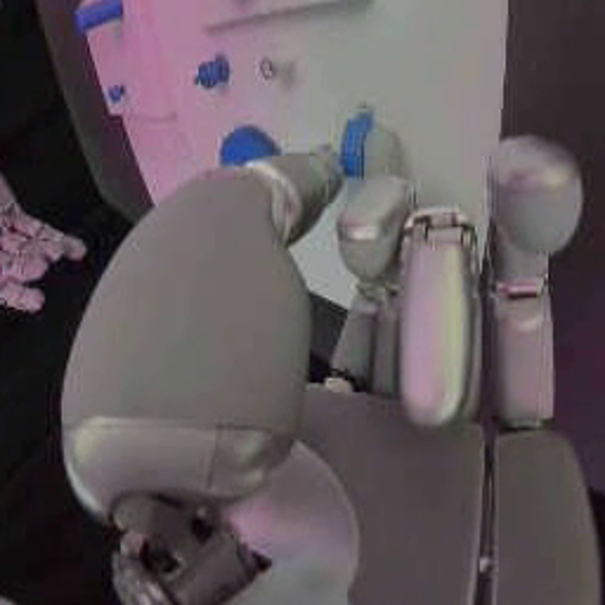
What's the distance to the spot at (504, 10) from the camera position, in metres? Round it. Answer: 0.07m
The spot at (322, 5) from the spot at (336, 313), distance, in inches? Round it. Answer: 7in
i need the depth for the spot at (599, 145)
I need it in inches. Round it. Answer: 3in
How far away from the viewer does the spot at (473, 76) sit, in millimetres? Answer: 94mm
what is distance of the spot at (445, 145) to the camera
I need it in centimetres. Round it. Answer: 12cm
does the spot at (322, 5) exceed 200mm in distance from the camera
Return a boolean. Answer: false
